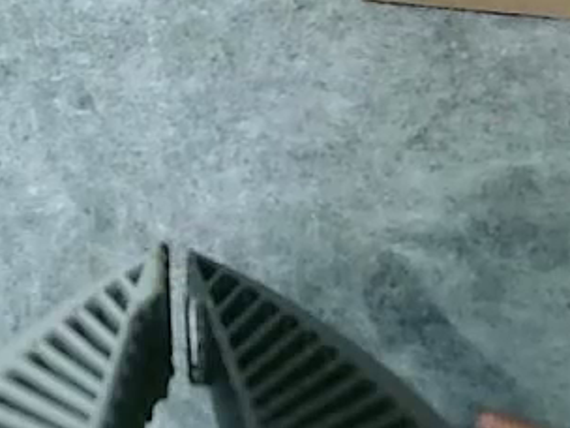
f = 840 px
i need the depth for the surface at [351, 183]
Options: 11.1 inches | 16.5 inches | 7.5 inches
7.5 inches
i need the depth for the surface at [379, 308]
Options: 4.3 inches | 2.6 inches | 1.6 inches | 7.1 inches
7.1 inches
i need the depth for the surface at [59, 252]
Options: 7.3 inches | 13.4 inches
7.3 inches
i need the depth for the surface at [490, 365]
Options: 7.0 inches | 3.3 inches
7.0 inches
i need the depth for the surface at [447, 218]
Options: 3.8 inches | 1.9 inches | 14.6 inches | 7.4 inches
7.4 inches
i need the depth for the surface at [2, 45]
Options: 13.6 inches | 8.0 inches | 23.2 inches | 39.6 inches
8.0 inches
